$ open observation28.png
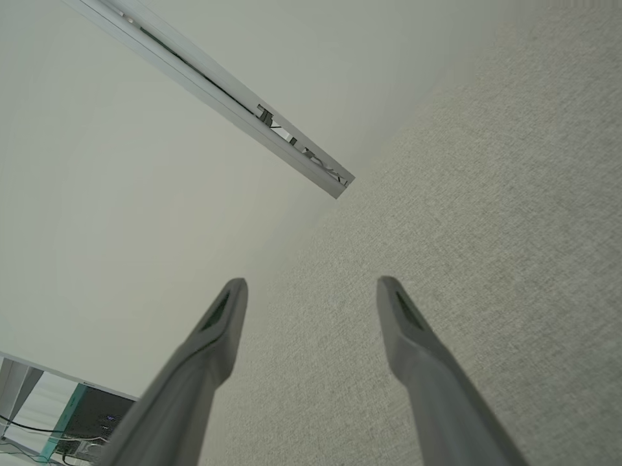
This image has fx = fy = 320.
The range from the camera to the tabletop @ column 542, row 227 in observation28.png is 168 mm.
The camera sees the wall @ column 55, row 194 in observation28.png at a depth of 692 mm.
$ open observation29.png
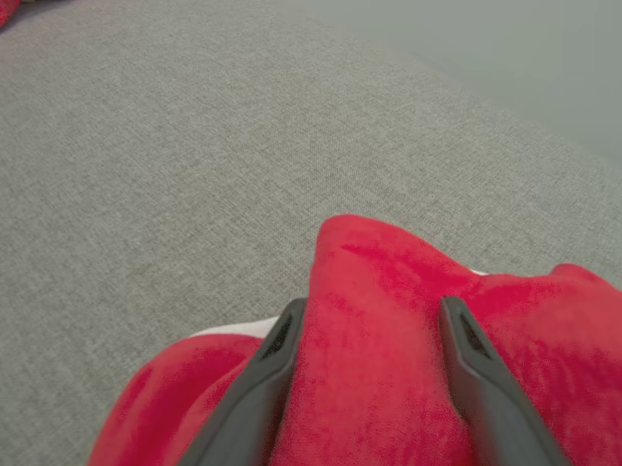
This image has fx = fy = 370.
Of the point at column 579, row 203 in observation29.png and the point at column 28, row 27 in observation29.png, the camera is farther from the point at column 28, row 27 in observation29.png.
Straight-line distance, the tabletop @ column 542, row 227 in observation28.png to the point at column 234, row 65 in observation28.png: 606 mm.
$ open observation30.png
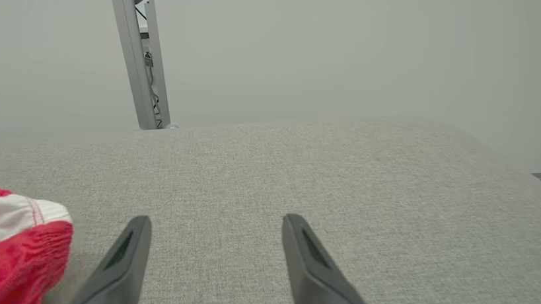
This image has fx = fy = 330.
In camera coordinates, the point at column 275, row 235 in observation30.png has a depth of 220 mm.
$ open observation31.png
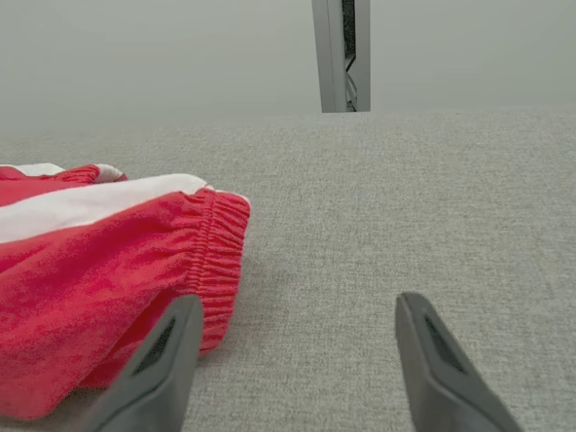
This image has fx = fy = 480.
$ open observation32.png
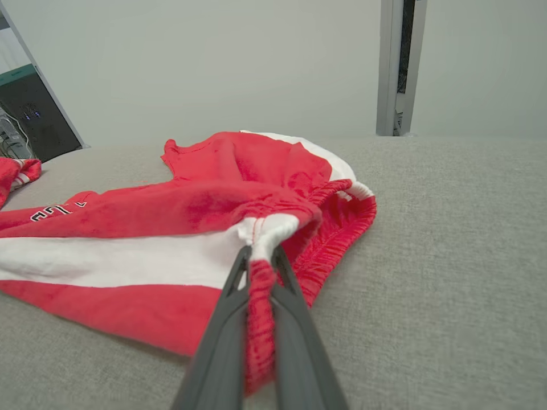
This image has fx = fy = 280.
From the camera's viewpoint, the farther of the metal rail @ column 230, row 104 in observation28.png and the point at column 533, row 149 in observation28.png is the metal rail @ column 230, row 104 in observation28.png.
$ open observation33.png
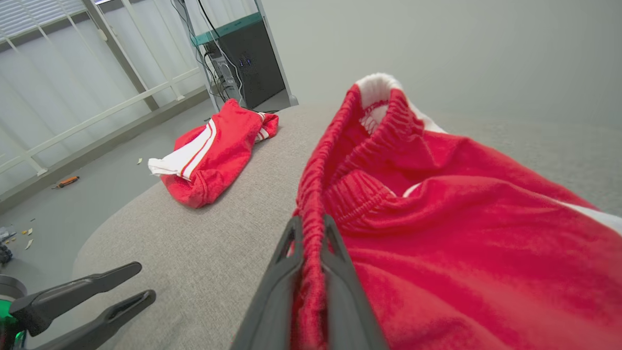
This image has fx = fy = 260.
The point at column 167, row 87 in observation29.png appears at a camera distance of 221 mm.
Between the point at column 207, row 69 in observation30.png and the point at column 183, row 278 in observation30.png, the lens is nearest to the point at column 183, row 278 in observation30.png.
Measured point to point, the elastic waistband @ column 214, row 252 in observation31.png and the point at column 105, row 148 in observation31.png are 225 mm apart.
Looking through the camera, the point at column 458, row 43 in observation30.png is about 697 mm away.
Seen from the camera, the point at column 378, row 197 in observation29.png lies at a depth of 163 mm.
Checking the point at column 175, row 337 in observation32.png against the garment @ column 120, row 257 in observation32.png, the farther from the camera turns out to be the garment @ column 120, row 257 in observation32.png.
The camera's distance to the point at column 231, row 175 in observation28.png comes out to 711 mm.
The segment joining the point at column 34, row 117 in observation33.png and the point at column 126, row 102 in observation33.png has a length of 532 mm.
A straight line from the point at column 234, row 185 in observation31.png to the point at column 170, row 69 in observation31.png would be 454 mm long.
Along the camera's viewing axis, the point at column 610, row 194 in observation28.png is 151 mm out.
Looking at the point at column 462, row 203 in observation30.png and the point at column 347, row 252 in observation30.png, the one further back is the point at column 462, row 203 in observation30.png.
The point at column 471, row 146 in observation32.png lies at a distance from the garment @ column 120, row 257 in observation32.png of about 330 mm.
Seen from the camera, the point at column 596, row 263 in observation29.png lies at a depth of 139 mm.
